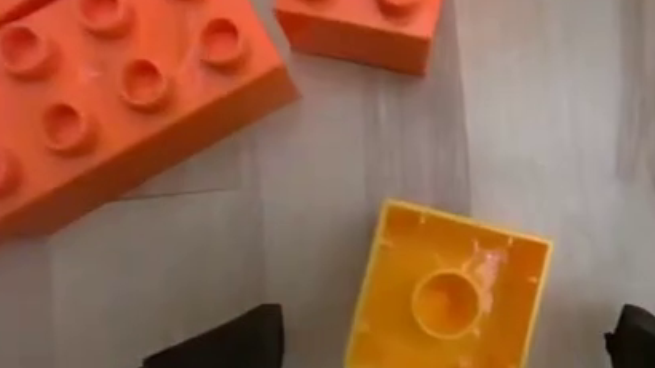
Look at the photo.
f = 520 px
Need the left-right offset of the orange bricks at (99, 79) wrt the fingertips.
left 66 millimeters
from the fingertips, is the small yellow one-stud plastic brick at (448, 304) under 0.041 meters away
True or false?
true
